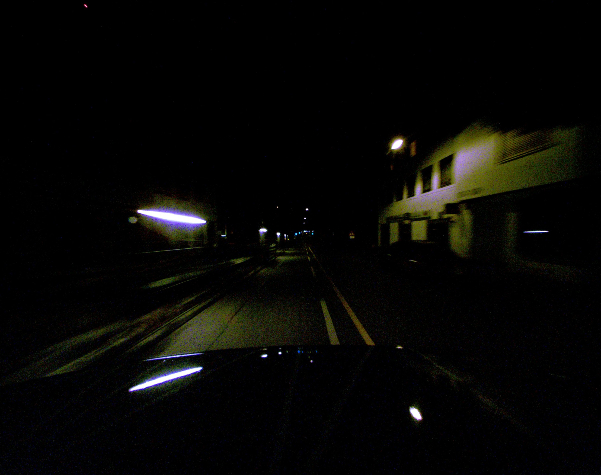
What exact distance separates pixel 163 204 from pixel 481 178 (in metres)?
21.9

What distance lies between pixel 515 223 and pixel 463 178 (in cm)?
300

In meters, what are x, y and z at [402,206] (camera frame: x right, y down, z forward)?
(8.20, -2.70, 17.10)

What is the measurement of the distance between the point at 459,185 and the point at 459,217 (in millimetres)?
1710

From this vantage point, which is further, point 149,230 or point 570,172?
point 149,230

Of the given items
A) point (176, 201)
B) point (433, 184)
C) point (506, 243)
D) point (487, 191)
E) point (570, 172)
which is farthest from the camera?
point (176, 201)

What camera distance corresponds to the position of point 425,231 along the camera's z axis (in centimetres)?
1399

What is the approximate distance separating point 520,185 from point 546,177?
2.62 feet

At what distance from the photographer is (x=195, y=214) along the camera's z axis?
23.8 metres

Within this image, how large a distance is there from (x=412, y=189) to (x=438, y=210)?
3526 mm

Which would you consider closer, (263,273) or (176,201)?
(263,273)

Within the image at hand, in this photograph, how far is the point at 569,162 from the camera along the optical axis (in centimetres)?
598

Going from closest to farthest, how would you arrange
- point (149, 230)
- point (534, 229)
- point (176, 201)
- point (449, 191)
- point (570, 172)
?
point (570, 172) < point (534, 229) < point (449, 191) < point (149, 230) < point (176, 201)

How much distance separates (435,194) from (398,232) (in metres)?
5.54

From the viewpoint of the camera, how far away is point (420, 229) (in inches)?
576

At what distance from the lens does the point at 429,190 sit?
47.4 feet

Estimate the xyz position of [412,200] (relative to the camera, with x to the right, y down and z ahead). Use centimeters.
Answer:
(819, -287, 1554)

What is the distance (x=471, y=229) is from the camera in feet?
33.4

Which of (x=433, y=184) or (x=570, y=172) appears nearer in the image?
(x=570, y=172)

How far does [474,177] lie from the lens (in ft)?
30.5

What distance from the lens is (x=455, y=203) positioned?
11197mm

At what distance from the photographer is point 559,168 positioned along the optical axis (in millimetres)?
6220

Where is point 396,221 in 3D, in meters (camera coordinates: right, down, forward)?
(8.23, -1.57, 18.26)
